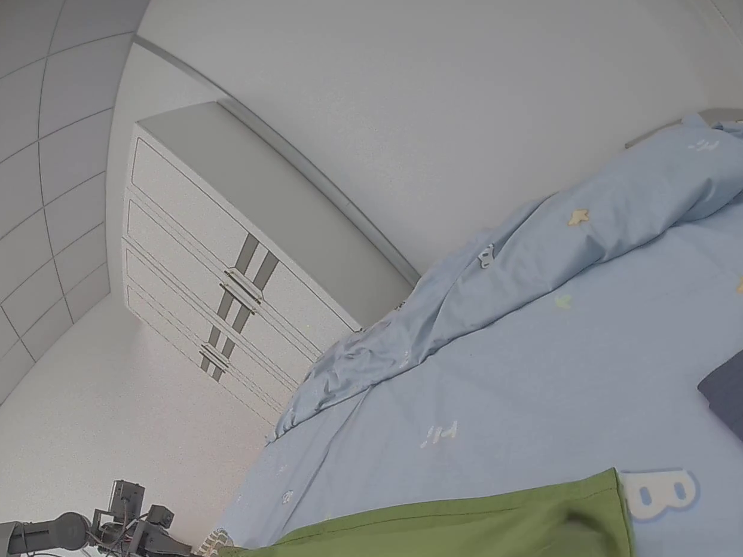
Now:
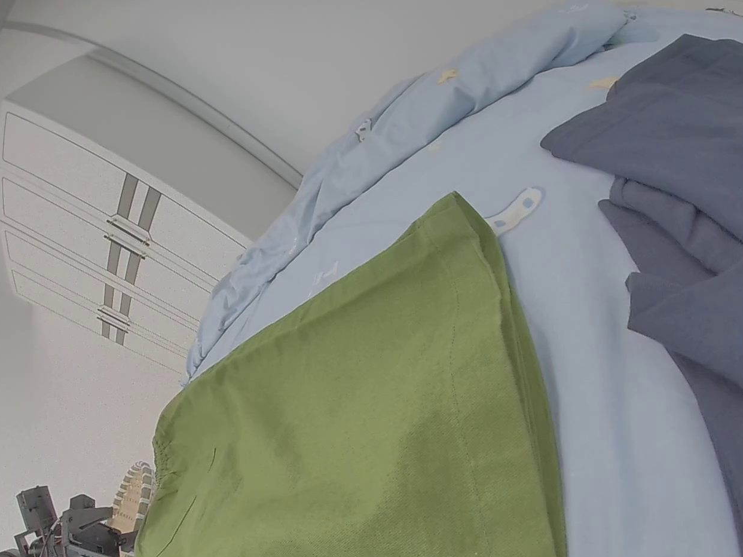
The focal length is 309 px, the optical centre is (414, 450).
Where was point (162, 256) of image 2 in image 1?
[271, 317]
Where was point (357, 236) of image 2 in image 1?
[479, 396]
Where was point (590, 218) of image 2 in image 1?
[736, 532]
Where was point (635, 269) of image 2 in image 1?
out of view
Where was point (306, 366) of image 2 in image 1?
out of view
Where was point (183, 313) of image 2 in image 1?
[282, 371]
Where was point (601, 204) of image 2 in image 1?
out of view
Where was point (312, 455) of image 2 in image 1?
out of view
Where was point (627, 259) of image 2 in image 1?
out of view
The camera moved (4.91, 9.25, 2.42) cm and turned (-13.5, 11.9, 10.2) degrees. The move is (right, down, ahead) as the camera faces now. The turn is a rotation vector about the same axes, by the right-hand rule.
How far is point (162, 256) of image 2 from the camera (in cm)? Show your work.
Match in image 1: (271, 317)
Lens distortion: too large to triangulate
Depth by eye ≈ 104.3 cm
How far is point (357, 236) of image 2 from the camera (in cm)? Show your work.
Match in image 1: (479, 396)
Lens distortion: too large to triangulate
Depth by eye ≈ 30.0 cm
